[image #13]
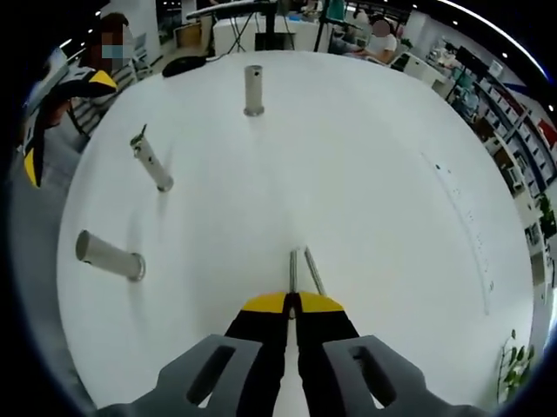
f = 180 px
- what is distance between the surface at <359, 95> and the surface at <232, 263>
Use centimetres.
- I'd say 33.4 centimeters.
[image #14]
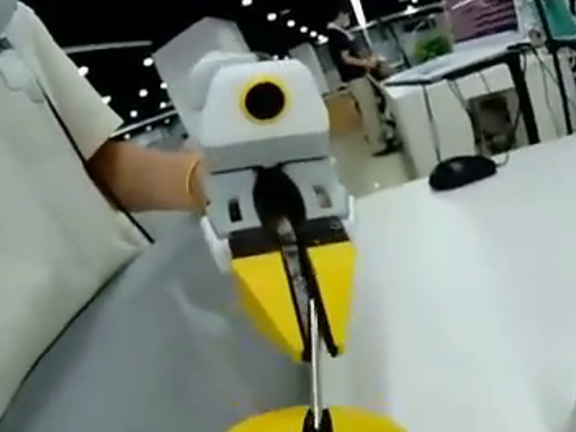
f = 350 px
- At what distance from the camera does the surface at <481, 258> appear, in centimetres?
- Around 30.1 centimeters.
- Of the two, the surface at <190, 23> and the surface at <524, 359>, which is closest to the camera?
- The closer one is the surface at <524, 359>.
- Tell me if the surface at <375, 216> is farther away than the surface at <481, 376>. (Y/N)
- Y
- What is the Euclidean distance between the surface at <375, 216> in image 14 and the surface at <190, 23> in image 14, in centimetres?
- Estimated: 477.2 centimeters.
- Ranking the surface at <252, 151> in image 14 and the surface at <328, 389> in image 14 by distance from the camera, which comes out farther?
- It's the surface at <328, 389> in image 14.
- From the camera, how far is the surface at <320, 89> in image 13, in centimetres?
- Its depth is about 26.0 centimeters.
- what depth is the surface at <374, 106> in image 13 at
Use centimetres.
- I'd say 25.9 centimeters.
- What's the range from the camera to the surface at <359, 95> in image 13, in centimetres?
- It's 26.9 centimeters away.
